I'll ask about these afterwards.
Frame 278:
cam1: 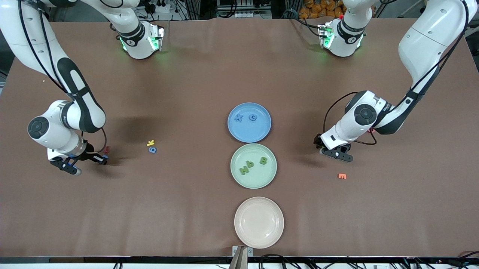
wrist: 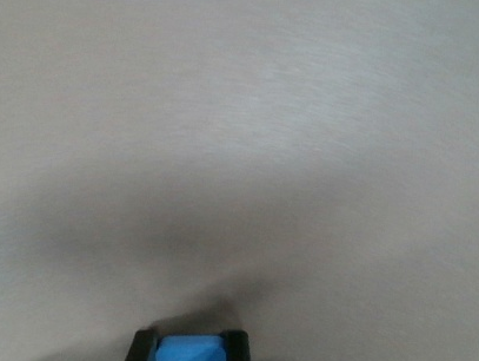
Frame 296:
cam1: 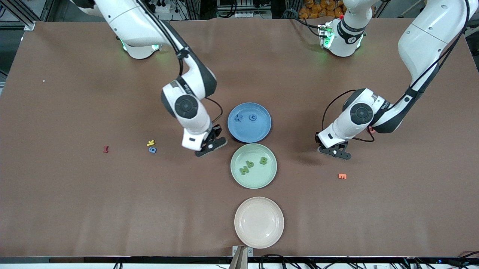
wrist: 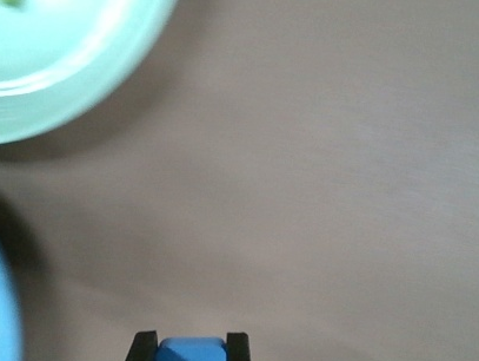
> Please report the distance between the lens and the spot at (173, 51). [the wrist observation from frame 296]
21.6 centimetres
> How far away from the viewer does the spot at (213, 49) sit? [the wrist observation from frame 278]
14.9 centimetres
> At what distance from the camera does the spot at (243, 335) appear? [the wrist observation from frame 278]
15.2 centimetres
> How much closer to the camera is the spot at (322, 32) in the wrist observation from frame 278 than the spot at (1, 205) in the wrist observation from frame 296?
7.8 centimetres
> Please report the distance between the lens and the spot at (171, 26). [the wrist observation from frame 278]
14.9 centimetres
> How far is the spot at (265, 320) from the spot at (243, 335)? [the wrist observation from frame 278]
0.9 centimetres
